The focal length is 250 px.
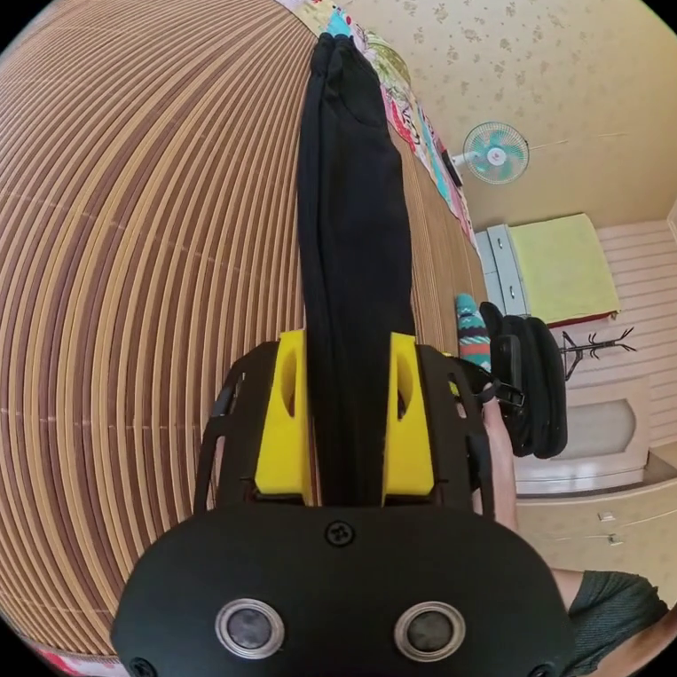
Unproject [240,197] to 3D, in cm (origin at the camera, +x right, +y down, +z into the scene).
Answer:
(-8.0, -11.3, 17.6)

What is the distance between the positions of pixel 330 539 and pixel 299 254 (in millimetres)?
214

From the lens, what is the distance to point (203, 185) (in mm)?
150

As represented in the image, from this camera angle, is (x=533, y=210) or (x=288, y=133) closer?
(x=288, y=133)

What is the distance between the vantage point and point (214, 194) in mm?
156

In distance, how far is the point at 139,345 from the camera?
11.5 centimetres

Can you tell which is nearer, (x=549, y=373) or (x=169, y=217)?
(x=169, y=217)

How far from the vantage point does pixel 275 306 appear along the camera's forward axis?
193mm

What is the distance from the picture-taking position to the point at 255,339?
6.92 inches

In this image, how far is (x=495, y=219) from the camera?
6.988ft

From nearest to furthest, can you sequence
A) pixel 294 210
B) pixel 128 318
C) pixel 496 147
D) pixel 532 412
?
pixel 128 318 → pixel 294 210 → pixel 532 412 → pixel 496 147

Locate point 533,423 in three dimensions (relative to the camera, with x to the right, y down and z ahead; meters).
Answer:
(0.583, 0.256, 0.585)

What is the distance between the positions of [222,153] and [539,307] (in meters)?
2.79

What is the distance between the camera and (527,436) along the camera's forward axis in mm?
594

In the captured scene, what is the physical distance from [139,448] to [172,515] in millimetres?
44

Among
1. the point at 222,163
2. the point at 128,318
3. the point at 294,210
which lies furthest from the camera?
the point at 294,210

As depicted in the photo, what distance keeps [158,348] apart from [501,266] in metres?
2.77

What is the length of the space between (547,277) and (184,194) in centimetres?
292.2

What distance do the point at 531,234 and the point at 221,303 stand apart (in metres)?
3.08

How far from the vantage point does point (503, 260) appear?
2.14 meters

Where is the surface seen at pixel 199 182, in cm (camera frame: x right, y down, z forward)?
(-10.3, -11.3, 14.6)

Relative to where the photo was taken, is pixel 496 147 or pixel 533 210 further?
pixel 533 210

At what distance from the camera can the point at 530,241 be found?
2076 millimetres
